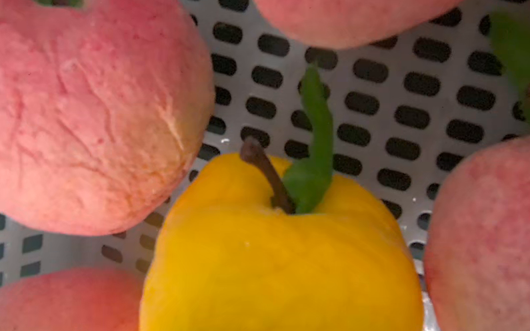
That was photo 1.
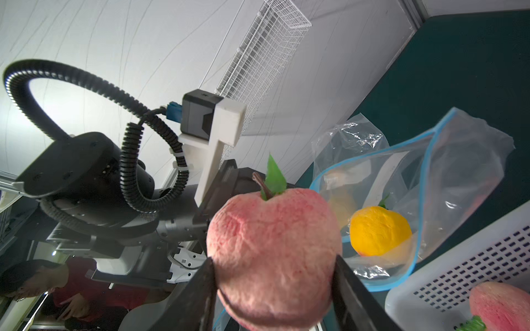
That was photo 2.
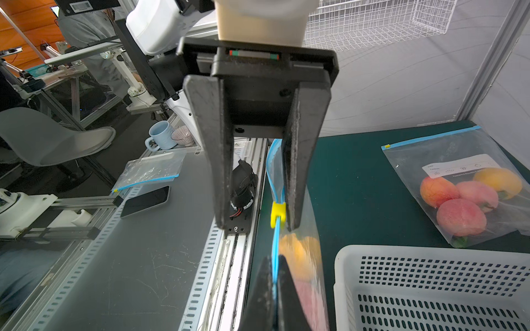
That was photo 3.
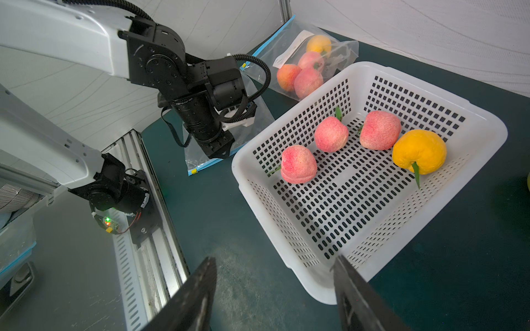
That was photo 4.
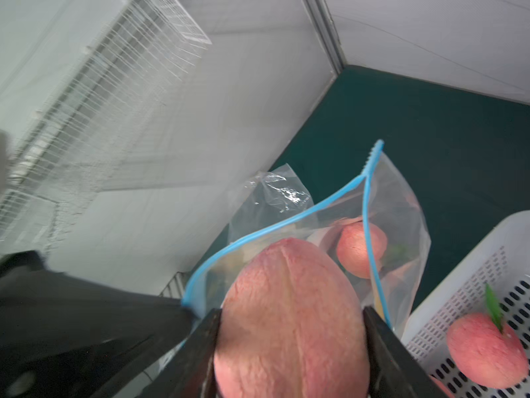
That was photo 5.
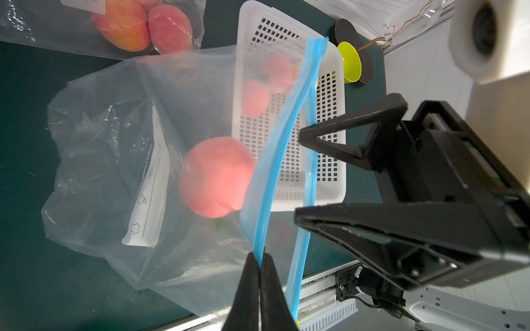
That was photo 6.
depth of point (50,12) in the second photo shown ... 40.7 cm.
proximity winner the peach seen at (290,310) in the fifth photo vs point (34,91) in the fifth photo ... The peach seen at (290,310) in the fifth photo.
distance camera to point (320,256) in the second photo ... 8.1 cm.
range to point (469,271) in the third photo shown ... 30.6 cm.
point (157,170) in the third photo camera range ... 75.9 cm.
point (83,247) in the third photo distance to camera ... 56.1 cm.
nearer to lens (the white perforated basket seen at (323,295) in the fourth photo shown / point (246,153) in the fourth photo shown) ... The white perforated basket seen at (323,295) in the fourth photo shown.
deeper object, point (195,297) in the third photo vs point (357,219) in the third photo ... Point (357,219) in the third photo.
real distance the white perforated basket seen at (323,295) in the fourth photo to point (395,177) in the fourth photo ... 25.5 cm.
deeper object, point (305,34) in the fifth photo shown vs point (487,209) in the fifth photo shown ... Point (305,34) in the fifth photo shown.
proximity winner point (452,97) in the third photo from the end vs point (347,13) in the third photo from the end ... Point (452,97) in the third photo from the end.
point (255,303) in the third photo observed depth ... 6.7 cm.
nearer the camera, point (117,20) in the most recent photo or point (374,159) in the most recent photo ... Point (374,159) in the most recent photo.
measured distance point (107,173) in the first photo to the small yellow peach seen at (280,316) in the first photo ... 5.1 cm.
